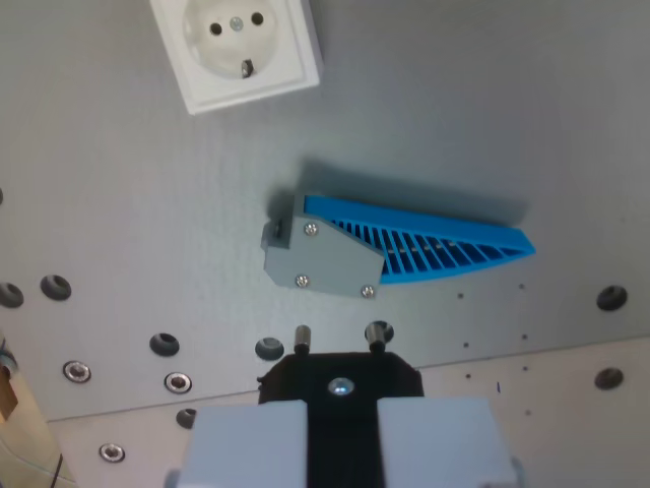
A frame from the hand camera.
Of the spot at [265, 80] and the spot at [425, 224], the spot at [425, 224] is lower.
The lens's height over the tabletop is 0.325 metres.
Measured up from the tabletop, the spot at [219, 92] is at 0.050 metres.
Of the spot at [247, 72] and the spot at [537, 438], the spot at [247, 72] is higher.
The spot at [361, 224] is 0.033 metres above the tabletop.
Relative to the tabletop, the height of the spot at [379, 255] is 0.041 metres.
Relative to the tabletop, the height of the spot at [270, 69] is 0.051 metres.
